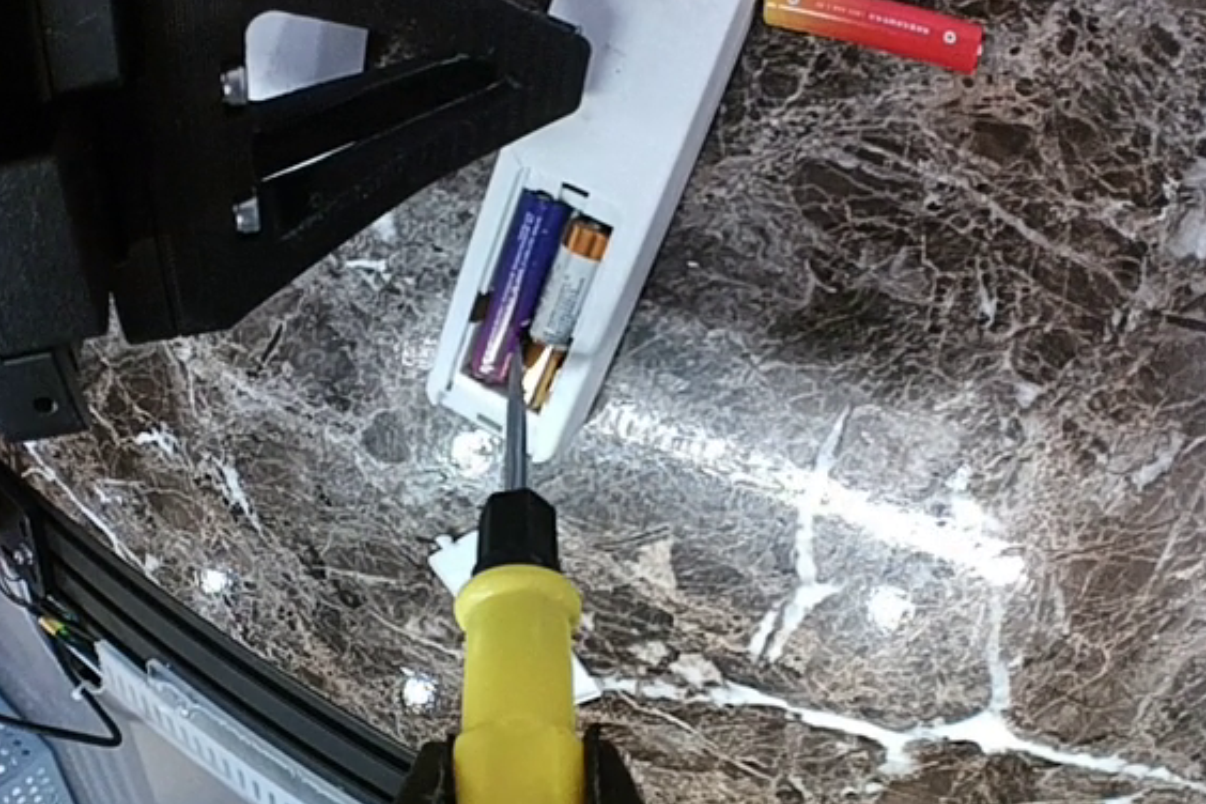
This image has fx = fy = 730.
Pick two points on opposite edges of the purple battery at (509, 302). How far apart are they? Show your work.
Actual size: about 4.3 cm
Edges: (481, 378), (549, 196)
Size in pixels = sqrt((549 - 481)^2 + (378 - 196)^2) = 194 px
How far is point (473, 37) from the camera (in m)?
0.106
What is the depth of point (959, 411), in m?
0.137
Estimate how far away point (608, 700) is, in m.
0.205
